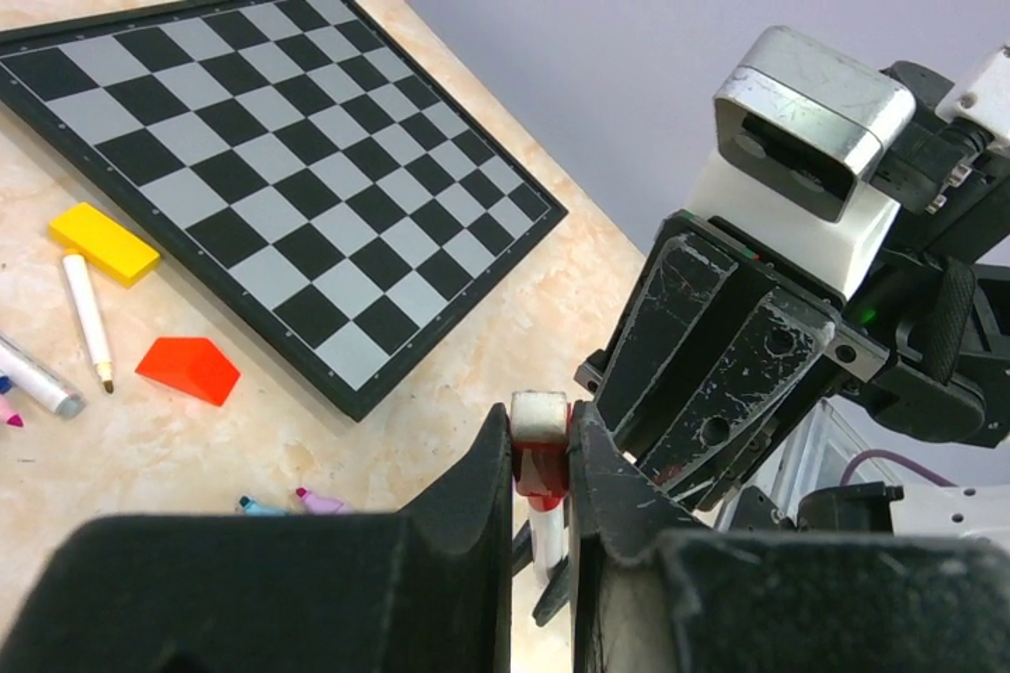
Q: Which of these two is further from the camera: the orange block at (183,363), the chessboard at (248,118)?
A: chessboard
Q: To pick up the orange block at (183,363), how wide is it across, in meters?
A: 0.031
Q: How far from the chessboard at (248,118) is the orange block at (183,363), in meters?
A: 0.199
